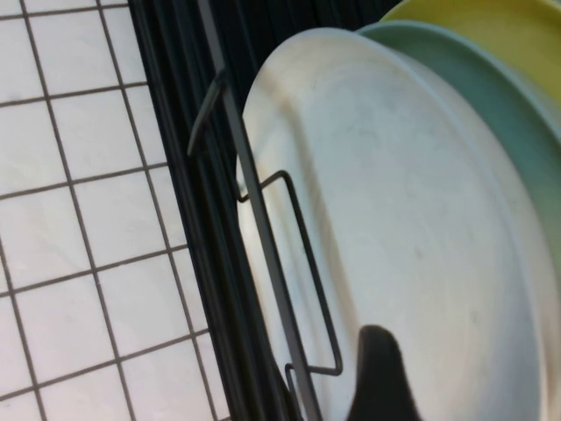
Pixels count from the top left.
Operator: Q: distance between the spot at pixel 203,385 and the spot at pixel 113,367 in centimeters?
Robot: 4.5
Operator: Depth of the spot at pixel 150,127 from the viewer in centimeters?
Robot: 28.3
Operator: If I'm looking through this camera, how far away is the spot at pixel 47,250 in centimeters?
Robot: 25.8
Operator: Please report the distance between the lens and the spot at pixel 147,217. (in centimeters)
Robot: 27.5
